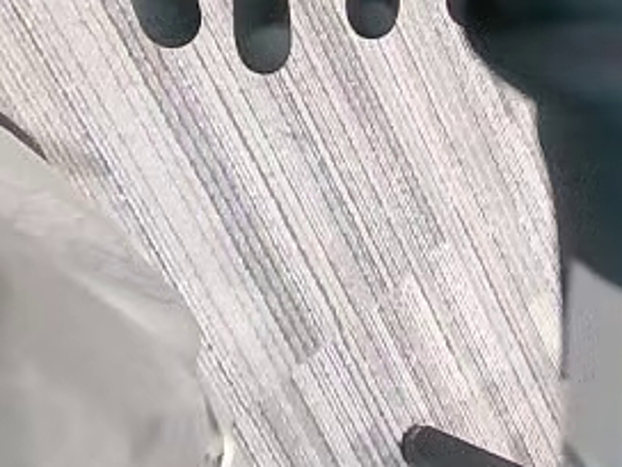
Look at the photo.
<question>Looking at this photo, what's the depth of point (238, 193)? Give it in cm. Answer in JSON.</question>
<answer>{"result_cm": 49.4}</answer>
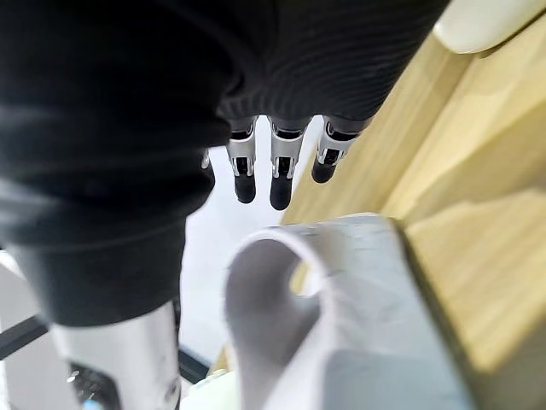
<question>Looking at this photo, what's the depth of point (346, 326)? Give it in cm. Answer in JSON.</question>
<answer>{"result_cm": 8.3}</answer>
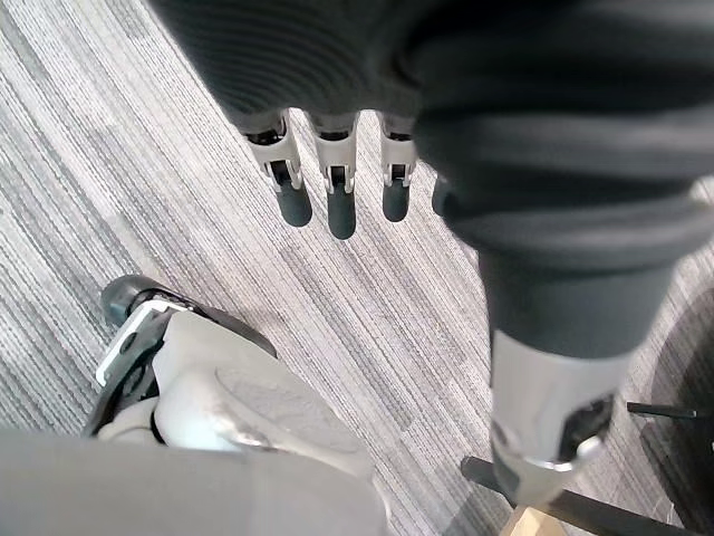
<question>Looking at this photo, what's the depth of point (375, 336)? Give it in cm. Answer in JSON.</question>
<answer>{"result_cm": 51.2}</answer>
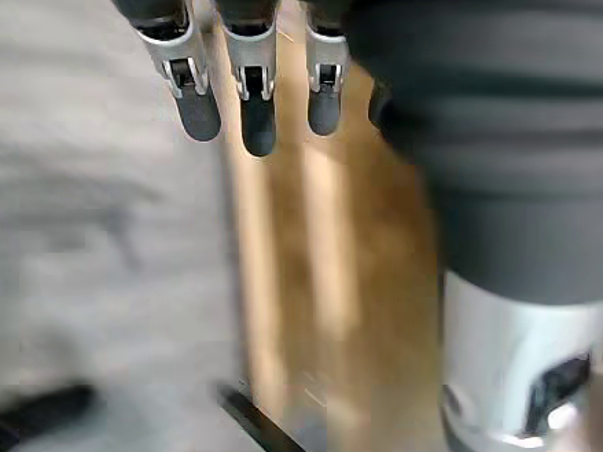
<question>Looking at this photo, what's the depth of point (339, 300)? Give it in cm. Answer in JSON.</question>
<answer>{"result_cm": 40.2}</answer>
